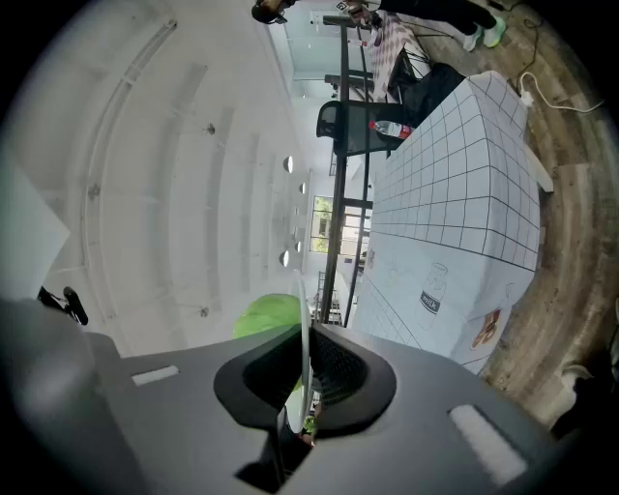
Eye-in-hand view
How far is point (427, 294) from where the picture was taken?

It's about 34.4 cm away.

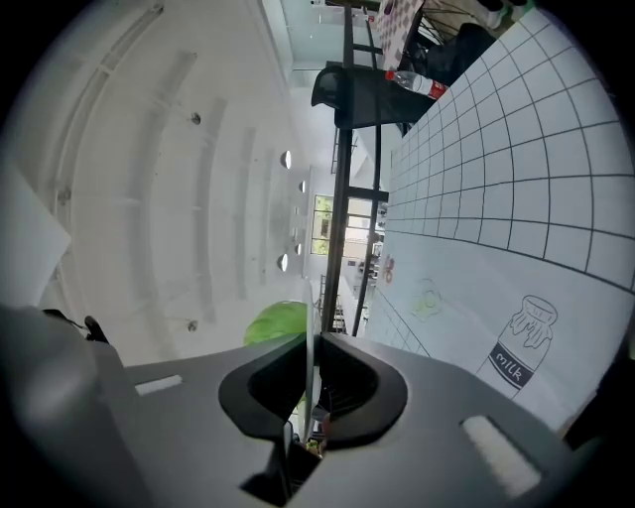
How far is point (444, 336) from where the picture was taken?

It's about 26.6 cm away.

